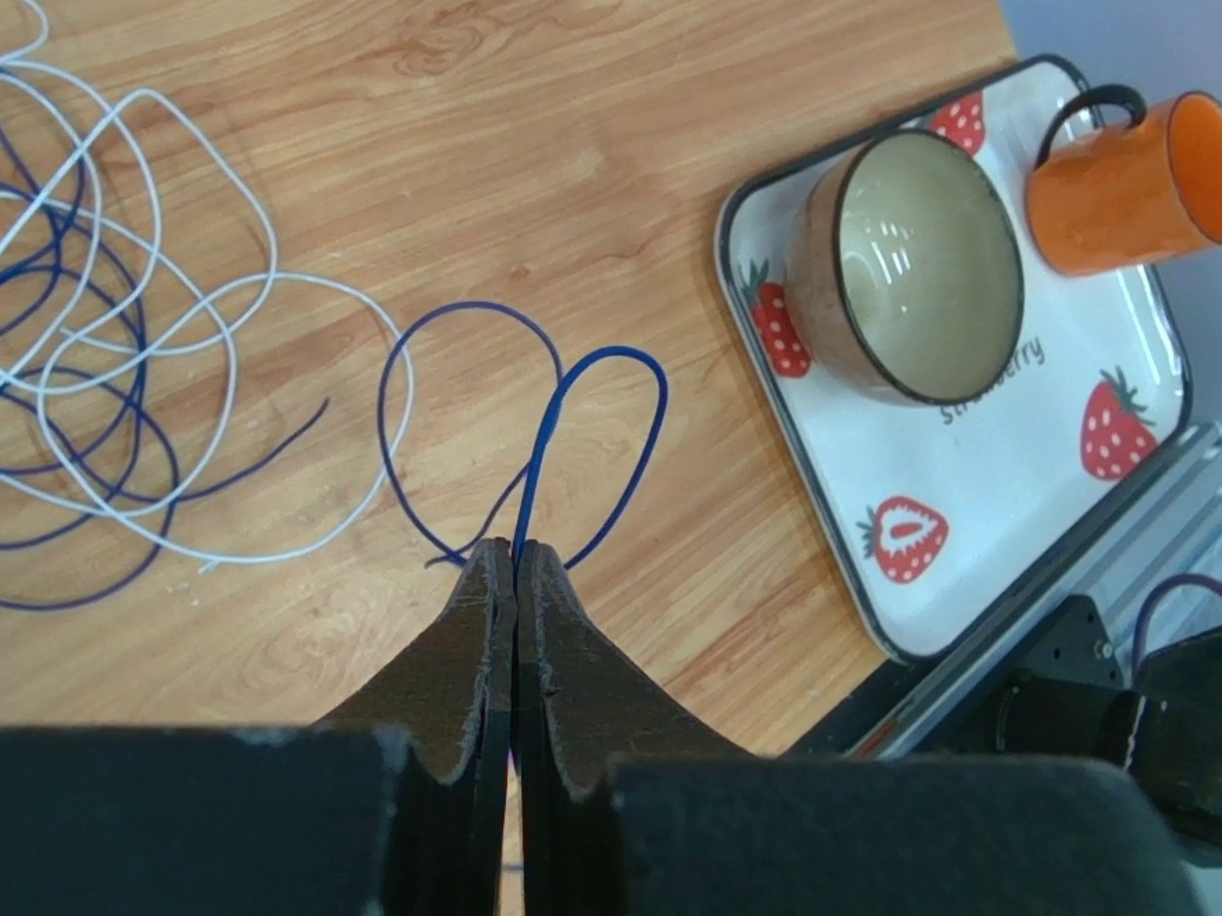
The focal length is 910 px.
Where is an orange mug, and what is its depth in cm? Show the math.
Pixel: (1133, 181)
Edges: (1115, 85), (1152, 260)
Apparent size = √((1152 − 1115)² + (260 − 85)²) = 179 px
Physical size ≈ 10.0 cm
Distance from the camera = focal length × physical size / apparent size = 910 × 10.0 / 179 = 50.8 cm
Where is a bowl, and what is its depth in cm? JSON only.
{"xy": [915, 260], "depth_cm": 45.2}
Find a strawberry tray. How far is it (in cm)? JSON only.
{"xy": [1154, 324], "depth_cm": 60.0}
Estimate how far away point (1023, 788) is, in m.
0.032
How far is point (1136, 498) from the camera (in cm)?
59.1
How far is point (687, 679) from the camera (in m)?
0.415
